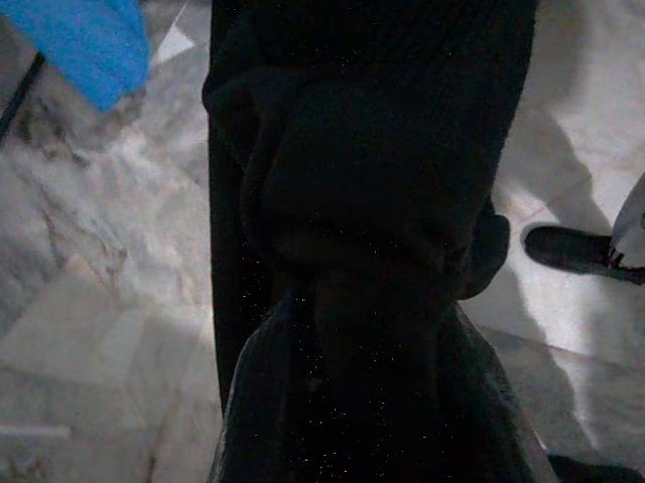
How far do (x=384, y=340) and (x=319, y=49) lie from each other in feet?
0.195

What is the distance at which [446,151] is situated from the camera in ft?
0.214

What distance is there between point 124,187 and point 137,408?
0.479m

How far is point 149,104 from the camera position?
964 mm

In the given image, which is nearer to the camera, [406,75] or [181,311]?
[406,75]

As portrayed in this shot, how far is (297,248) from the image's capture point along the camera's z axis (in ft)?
0.238

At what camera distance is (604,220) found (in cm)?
65.9

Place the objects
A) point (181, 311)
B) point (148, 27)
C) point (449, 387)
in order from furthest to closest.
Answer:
1. point (148, 27)
2. point (181, 311)
3. point (449, 387)

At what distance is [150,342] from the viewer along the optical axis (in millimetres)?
827

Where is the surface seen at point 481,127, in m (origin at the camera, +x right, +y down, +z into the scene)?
(0.027, -0.020, 0.071)

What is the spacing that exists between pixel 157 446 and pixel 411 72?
0.888 m

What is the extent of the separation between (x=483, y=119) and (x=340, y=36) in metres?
0.031

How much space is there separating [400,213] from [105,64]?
105.9cm

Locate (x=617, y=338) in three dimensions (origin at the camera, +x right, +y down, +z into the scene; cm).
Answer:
(44.2, 14.8, 61.6)

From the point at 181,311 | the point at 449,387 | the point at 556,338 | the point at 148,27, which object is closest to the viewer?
the point at 449,387

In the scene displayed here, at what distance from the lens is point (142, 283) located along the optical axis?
861 mm

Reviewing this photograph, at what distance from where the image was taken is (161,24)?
39.89 inches

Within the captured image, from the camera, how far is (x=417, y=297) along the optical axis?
65 mm

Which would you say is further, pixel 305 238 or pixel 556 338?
pixel 556 338

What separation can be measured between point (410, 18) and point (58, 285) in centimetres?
106.5

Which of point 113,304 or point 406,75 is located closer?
point 406,75

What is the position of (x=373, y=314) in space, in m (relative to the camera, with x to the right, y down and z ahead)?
(0.008, 0.012, 0.065)

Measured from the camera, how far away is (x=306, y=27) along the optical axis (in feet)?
0.285
